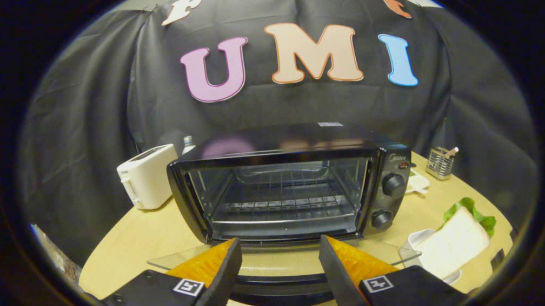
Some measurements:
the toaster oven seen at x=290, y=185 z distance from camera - 39.8 cm
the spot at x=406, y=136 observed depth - 65.2 cm
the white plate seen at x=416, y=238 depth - 18.8 cm
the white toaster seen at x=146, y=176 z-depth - 39.1 cm
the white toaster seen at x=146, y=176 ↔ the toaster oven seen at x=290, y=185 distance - 38.5 cm
